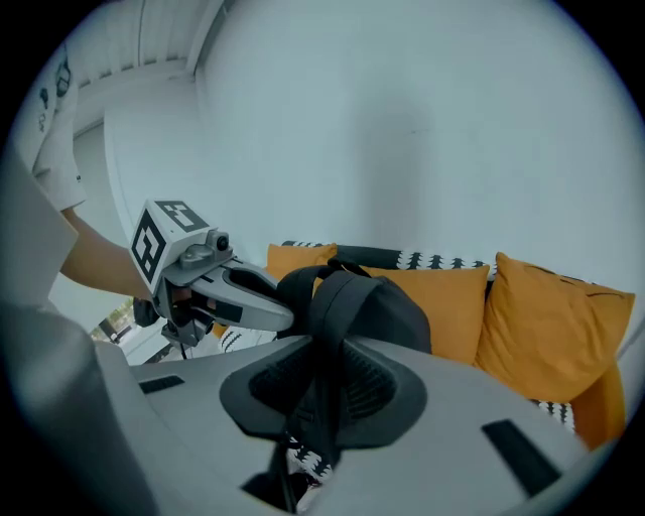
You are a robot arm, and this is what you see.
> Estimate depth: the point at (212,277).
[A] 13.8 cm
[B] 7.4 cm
A
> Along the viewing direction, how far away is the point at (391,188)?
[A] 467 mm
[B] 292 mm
A
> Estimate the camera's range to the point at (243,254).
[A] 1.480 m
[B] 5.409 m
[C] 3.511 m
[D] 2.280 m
A
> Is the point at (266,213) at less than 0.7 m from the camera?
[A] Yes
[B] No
B
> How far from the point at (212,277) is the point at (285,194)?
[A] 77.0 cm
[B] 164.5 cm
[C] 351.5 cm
A
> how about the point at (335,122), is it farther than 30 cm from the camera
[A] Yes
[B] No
A
